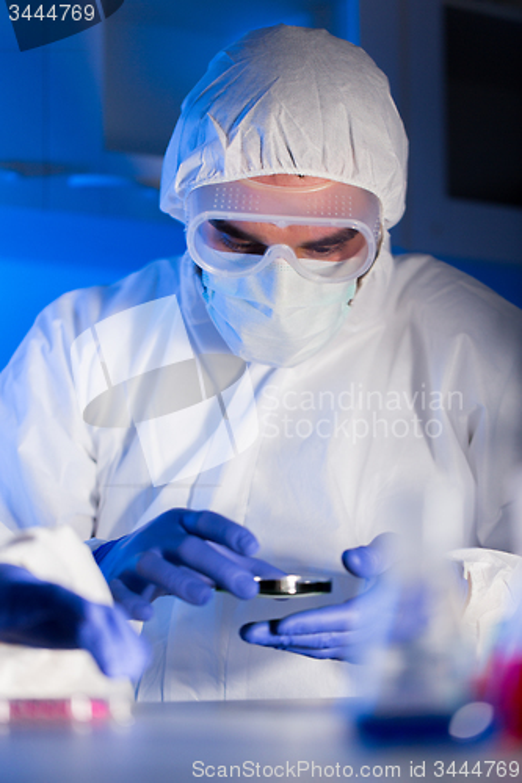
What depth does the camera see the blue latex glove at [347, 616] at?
I'd estimate 89.4 cm.
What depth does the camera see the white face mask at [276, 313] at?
I'd estimate 97.5 cm.
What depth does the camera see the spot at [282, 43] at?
I'd estimate 96.2 cm.
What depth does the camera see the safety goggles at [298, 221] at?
I'd estimate 92.7 cm.
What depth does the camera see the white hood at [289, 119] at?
I'd estimate 92.5 cm.
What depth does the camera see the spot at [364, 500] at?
I'd estimate 97.2 cm.
